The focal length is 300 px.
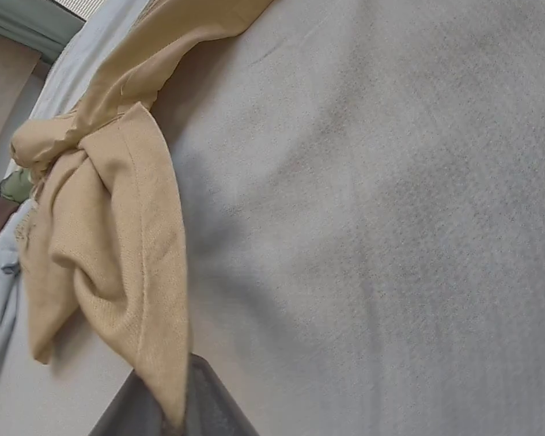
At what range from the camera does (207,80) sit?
193mm

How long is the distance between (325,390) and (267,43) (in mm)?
179

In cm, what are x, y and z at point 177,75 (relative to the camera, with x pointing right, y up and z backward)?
(-7.2, 11.7, -21.8)

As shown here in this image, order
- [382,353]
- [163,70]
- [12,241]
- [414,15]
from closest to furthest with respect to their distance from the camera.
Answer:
[382,353] < [414,15] < [163,70] < [12,241]

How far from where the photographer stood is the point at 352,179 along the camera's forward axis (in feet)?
0.376

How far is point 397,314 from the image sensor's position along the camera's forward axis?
3.65 inches

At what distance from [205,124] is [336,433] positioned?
167mm

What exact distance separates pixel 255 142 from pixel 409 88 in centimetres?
7.5

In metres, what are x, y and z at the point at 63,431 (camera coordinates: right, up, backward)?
(-0.142, -0.168, -0.159)

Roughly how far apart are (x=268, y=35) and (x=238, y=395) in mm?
193

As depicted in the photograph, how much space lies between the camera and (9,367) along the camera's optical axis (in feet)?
0.850

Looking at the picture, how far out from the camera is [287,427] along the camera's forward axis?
0.318 feet

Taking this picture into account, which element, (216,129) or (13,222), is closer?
(216,129)

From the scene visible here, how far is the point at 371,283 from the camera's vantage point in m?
0.100

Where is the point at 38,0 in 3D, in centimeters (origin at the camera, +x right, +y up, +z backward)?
(-87.5, 90.6, -76.7)

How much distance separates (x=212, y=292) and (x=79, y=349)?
0.137m

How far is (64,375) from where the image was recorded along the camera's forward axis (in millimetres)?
181

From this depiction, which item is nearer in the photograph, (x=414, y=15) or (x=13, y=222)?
(x=414, y=15)

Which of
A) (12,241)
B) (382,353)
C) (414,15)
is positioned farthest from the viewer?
(12,241)

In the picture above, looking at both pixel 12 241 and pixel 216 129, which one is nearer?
pixel 216 129

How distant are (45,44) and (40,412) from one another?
1427 millimetres

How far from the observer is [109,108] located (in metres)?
0.175

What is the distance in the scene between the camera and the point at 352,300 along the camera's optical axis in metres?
0.102
